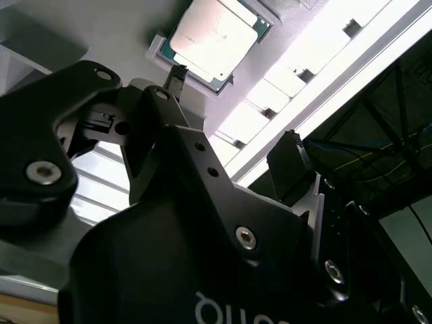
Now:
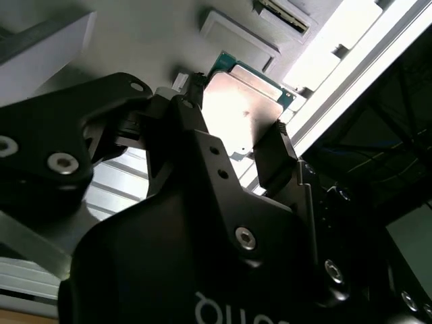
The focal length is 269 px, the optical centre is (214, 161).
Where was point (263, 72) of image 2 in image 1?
[258, 44]
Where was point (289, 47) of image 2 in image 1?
[292, 16]
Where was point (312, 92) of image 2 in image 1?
[313, 75]
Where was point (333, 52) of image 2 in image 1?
[343, 29]
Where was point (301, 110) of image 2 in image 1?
[297, 96]
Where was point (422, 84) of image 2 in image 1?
[418, 86]
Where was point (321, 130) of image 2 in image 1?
[318, 122]
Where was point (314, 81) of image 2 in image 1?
[317, 62]
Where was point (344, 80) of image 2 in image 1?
[351, 65]
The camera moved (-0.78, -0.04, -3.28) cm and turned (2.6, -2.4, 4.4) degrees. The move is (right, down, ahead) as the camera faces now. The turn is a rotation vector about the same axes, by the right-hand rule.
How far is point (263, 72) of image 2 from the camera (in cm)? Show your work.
Match in image 1: (258, 44)
Lens distortion: small
With the camera's turn undone = (258, 44) rotated by (-2.6, 2.4, -4.4) degrees = (260, 54)
Disparity in y = 54 - 72 = -18 px
Pixels from centre = 54 - 161 = -107 px
Depth = (focal length · move down - pixels from centre · move ahead) / disparity = (269 · (-0.04) - (-107) · (-3.28)) / (-18) = (-10.76 - 350.96) / (-18) = -361.72 / (-18) = 20.1 cm
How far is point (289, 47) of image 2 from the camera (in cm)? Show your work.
Match in image 1: (292, 16)
Lens distortion: small
With the camera's turn undone = (292, 16) rotated by (-2.6, 2.4, -4.4) degrees = (292, 24)
Disparity in y = 24 - 47 = -23 px
Pixels from centre = 24 - 161 = -137 px
Depth = (focal length · move down - pixels from centre · move ahead) / disparity = (269 · (-0.04) - (-137) · (-3.28)) / (-23) = (-10.76 - 449.36) / (-23) = -460.12 / (-23) = 20.0 cm
